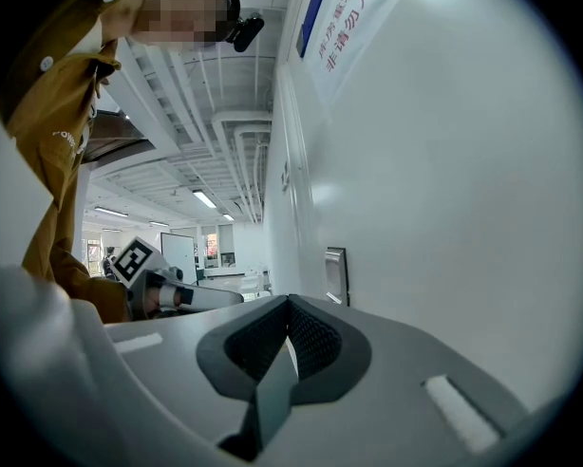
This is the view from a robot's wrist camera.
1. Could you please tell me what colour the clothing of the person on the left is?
The person's clothing is a mustard or brownish-yellow colour.
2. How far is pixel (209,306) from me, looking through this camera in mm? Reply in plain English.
Looks like 149 millimetres.
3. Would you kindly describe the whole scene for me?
This is a wide-angle view inside a bright room with white pipes and lights along the ceiling, and a large smooth white surface on the right. A person stands on the left, near a device bearing a black-and-white square marker. Dark, textured gripper jaws are at the bottom centre.
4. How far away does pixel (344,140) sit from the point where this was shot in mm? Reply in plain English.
210 millimetres, roughly.
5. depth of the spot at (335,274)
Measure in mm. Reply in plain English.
About 277 millimetres from the camera.
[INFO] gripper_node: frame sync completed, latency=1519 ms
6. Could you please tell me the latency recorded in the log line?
1519 ms
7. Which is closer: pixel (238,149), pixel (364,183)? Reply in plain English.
Pixel (364,183) is closest.
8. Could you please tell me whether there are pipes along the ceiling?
Yes, there are pipes running along the ceiling.
